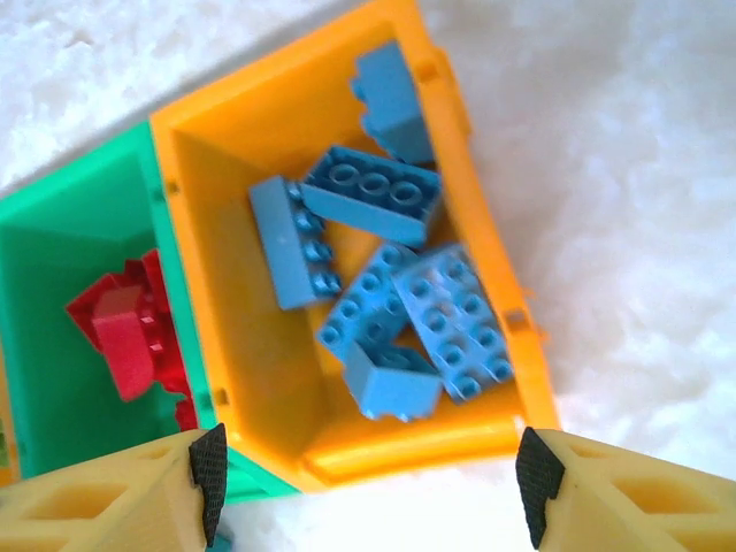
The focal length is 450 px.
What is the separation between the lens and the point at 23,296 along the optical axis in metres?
0.228

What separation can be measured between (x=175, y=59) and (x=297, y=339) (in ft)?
0.670

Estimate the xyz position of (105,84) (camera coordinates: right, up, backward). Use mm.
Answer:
(-183, 136, -311)

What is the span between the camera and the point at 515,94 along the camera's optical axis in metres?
0.216

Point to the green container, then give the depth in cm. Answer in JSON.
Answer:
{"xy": [68, 242], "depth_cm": 25.1}

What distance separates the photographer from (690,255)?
191 millimetres

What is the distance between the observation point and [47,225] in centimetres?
23.8

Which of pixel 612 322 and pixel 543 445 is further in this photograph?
pixel 612 322

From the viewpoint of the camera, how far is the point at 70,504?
0.069 metres

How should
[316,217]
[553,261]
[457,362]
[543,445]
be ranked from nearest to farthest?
[543,445], [457,362], [553,261], [316,217]

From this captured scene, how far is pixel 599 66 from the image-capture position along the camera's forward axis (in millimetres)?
204

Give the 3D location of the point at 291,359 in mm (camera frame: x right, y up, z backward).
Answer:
(-37, -38, -217)

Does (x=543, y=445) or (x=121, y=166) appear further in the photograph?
(x=121, y=166)

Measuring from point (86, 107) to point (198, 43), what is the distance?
0.102 m

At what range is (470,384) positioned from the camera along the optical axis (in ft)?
0.625

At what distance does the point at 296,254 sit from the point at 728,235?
0.613ft

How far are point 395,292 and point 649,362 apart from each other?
0.378 feet

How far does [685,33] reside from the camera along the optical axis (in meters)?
0.193
